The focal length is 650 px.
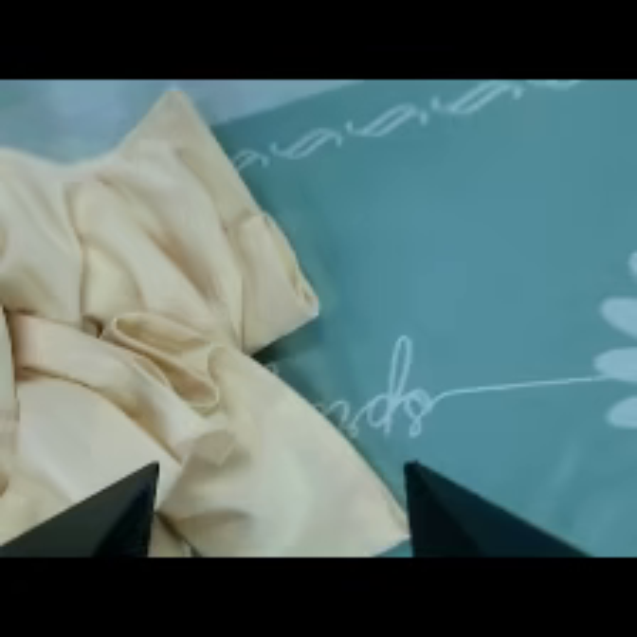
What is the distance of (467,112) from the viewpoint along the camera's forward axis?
0.252m

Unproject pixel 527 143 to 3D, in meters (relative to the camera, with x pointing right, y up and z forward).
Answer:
(0.094, 0.079, 0.246)

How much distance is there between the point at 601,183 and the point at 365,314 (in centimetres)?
10.2

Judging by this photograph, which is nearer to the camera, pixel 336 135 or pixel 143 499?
pixel 143 499

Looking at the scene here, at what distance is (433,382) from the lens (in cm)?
27.9

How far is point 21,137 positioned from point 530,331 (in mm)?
267

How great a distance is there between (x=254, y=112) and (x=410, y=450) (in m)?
0.165

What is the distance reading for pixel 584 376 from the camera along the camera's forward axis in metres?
0.254

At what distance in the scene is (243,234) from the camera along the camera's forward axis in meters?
0.286

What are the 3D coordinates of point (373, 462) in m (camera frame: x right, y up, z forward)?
(0.045, -0.050, 0.300)

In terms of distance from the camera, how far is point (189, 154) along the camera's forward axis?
28.5 centimetres

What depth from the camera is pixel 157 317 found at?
0.292 m

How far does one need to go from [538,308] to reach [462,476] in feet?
0.256

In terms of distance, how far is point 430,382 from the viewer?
28.0cm

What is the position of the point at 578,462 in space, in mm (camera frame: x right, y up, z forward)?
(120, -43, 259)

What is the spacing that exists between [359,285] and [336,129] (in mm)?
66

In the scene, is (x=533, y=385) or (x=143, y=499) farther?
(x=533, y=385)

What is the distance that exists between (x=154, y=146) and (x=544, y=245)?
16.8cm

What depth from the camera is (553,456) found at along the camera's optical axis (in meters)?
0.263

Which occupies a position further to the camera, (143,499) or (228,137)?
(228,137)

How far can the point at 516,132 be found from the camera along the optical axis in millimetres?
247
